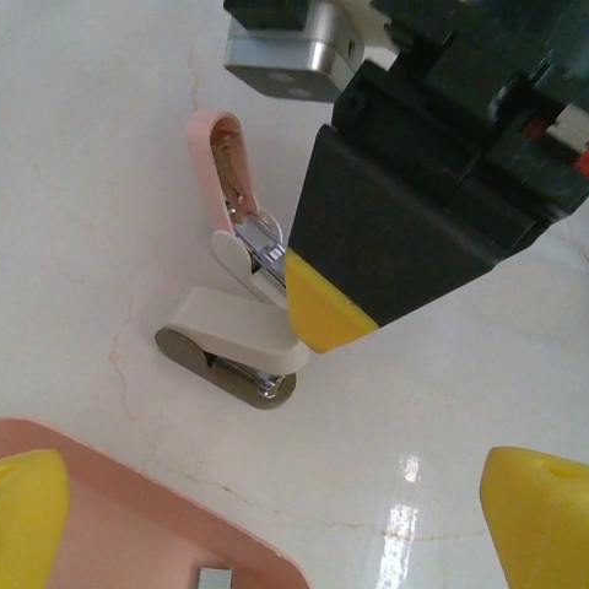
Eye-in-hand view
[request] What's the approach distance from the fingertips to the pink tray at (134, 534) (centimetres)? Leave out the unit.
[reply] 5.6
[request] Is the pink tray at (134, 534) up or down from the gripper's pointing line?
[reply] down
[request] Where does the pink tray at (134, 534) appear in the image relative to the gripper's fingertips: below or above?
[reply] below
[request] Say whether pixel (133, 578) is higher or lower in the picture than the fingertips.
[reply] lower
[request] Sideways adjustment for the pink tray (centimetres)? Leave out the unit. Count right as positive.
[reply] -5.3
